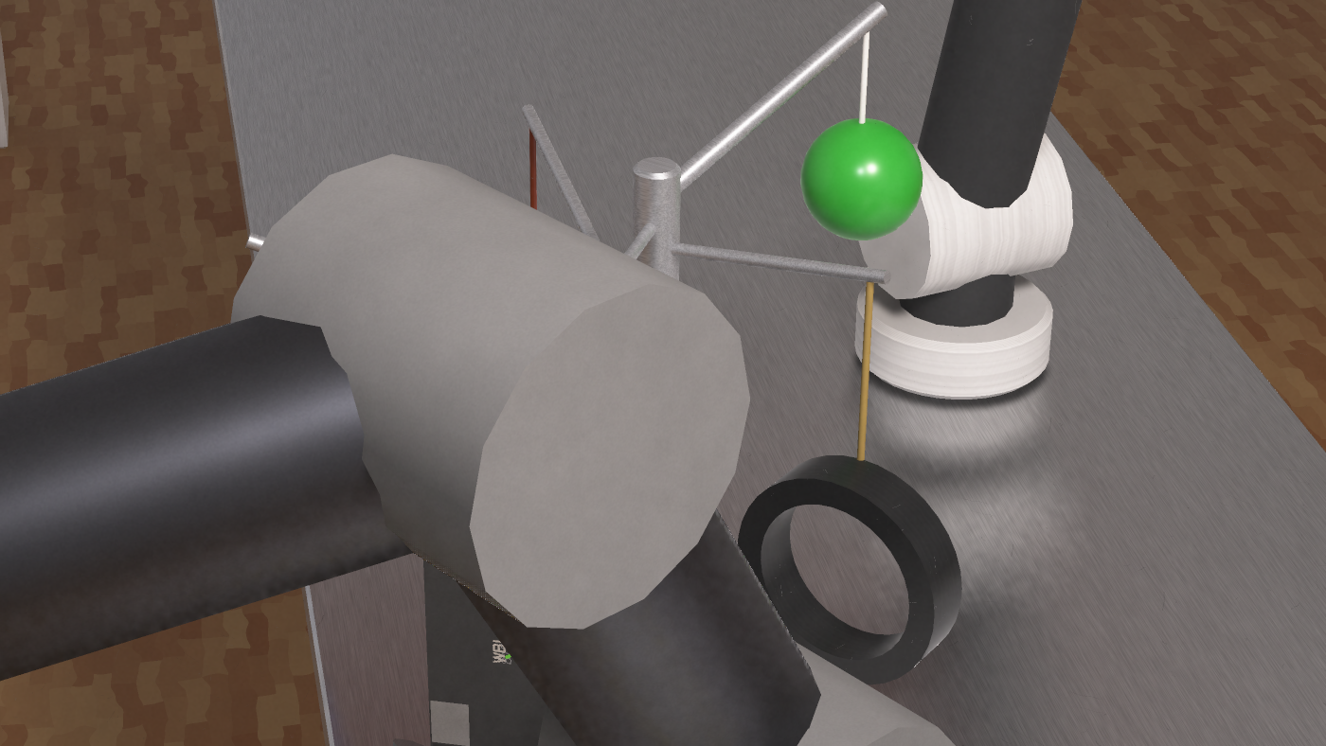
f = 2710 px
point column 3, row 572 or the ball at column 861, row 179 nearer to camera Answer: point column 3, row 572
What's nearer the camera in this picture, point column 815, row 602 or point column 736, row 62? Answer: point column 815, row 602
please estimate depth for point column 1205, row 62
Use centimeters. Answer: about 366 cm
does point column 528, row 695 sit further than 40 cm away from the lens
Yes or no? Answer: yes
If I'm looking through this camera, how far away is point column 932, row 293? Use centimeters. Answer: about 146 cm
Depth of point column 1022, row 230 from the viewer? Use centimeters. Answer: about 145 cm
